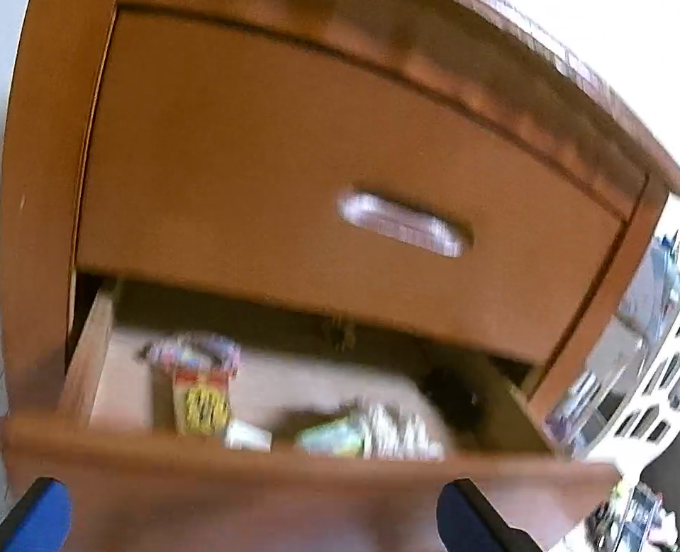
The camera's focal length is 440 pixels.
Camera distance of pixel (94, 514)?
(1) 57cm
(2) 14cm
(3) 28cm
(2)

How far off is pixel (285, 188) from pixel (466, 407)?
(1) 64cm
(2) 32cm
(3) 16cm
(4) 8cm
(2)

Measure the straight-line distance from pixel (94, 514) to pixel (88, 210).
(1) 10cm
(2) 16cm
(2)

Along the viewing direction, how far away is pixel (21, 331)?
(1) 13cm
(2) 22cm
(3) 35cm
(2)

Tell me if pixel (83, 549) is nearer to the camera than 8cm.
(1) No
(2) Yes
(1)

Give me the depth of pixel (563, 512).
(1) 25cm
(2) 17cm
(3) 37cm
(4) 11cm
(1)

